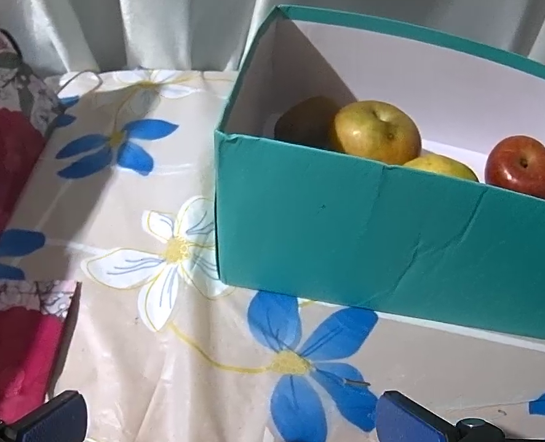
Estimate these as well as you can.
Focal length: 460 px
Query: What's the depth to point <131, 203>?
Result: approx. 0.327 metres
Query: How much distance separates the camera from point <533, 333>?
Result: approx. 0.263 metres
Query: When you look at this photo, can you tell me which of the two, point <401, 197> or point <7, 192>, is positioned farther away from the camera that took it?
Result: point <7, 192>
